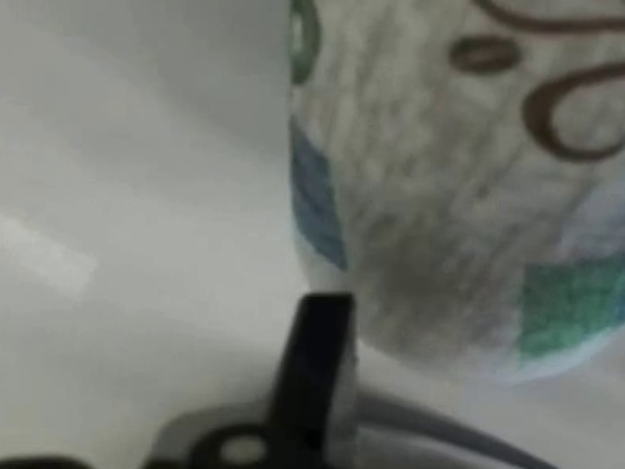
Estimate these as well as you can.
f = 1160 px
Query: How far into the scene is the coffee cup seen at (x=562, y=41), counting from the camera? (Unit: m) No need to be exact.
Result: 0.12 metres
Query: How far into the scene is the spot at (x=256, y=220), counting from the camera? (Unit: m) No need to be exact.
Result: 0.23 metres
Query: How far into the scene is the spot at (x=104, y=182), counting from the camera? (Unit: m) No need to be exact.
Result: 0.23 metres
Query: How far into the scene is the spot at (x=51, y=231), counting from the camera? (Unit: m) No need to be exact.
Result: 0.24 metres
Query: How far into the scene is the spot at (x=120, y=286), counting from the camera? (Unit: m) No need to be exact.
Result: 0.25 metres
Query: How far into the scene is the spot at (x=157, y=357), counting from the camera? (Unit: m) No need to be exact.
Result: 0.26 metres
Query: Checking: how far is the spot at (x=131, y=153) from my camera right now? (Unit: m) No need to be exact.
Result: 0.22 metres
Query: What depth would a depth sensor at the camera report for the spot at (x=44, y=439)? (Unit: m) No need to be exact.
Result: 0.28 metres
